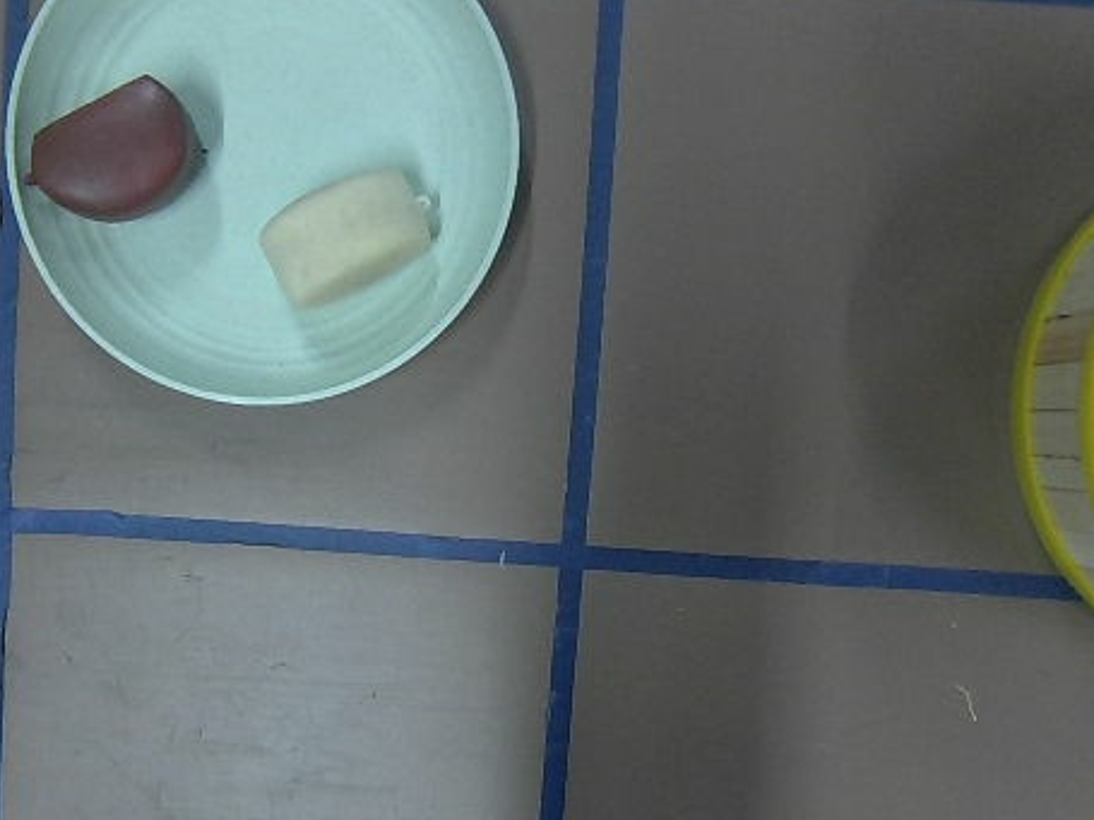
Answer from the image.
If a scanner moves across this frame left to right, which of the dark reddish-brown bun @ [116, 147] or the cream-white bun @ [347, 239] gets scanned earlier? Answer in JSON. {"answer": "the dark reddish-brown bun"}
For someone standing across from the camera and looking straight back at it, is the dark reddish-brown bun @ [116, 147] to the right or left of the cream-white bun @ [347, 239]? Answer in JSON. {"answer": "right"}
